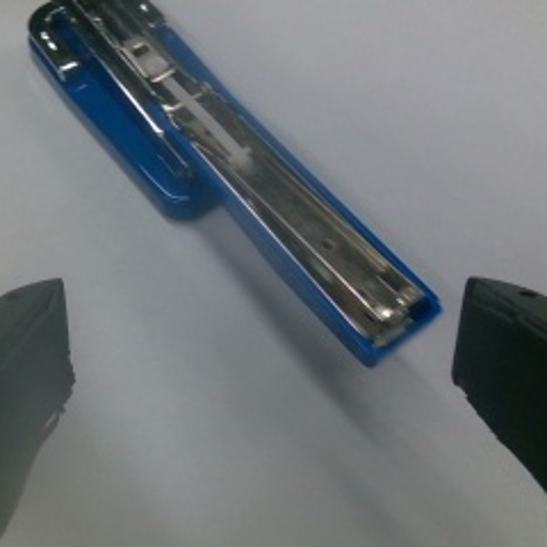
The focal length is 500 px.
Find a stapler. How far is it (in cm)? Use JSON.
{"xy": [235, 172], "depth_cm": 15.2}
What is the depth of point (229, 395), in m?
0.154
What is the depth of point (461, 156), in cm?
18.5
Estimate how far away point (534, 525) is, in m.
0.130
